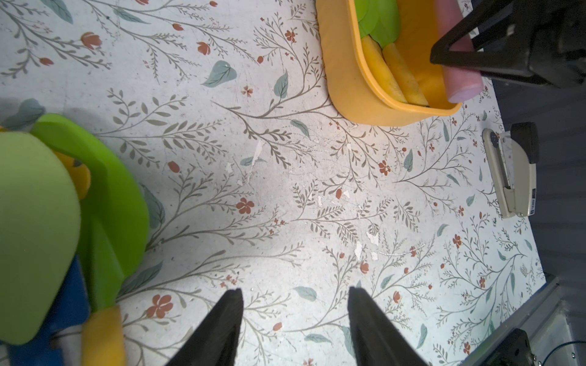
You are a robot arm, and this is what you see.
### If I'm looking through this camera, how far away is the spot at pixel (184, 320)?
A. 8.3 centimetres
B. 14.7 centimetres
B.

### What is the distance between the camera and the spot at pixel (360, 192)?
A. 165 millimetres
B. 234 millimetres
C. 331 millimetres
B.

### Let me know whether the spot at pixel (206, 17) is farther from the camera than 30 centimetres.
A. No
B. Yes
A.

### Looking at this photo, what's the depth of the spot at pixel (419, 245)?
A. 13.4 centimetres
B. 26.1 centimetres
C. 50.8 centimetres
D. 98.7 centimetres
B.

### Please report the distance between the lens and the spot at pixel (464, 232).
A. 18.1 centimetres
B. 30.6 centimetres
B.

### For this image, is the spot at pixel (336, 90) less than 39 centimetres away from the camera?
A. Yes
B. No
A.

